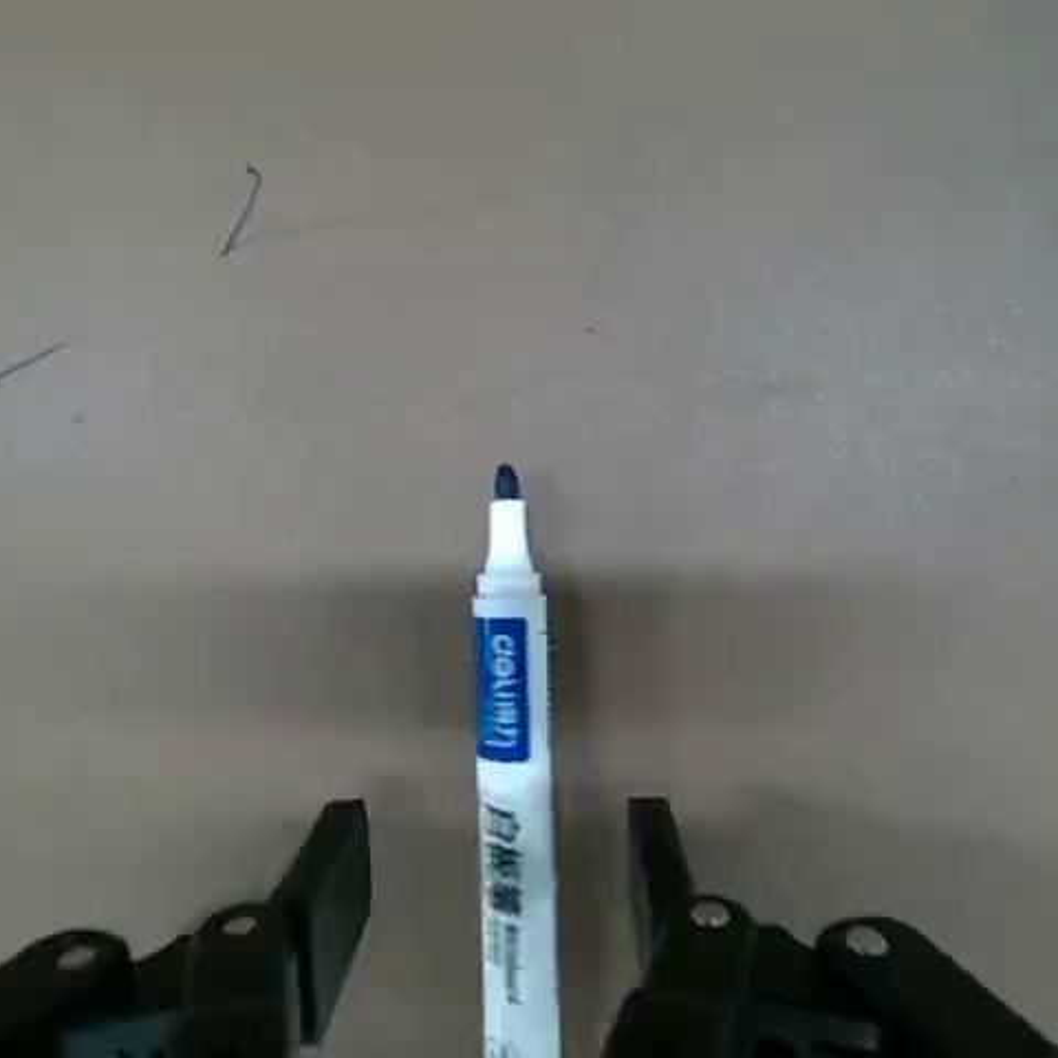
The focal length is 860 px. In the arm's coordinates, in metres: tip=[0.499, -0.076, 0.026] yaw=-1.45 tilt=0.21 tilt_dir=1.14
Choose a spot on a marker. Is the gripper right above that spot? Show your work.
Marker: pixel (512, 726)
Where the gripper would land: (502, 831)
Error right in the picture ≈ 0.002 m
Error up in the picture ≈ 0.020 m
Picture right, in the arm's axes = (cos(yaw), sin(yaw)) = (cos(-1.45), sin(-1.45)) = (0.121, -0.993)
Picture up, in the arm's axes = (-sin(yaw), cos(yaw)) = (0.993, 0.121)
Move = error right × picture right + error up × picture up = 0.002 × (0.121, -0.993) + 0.020 × (0.993, 0.121) = (0.020, 0.000) m
Goal = tip + move = (0.499, -0.076) + (0.020, 0.000) = (0.519, -0.076) m
Length of the move = √(0.020² + 0.000²) = 0.02000 m
Lined up (within 0.02 m)? 0.02000 ≥ 0.02, so no
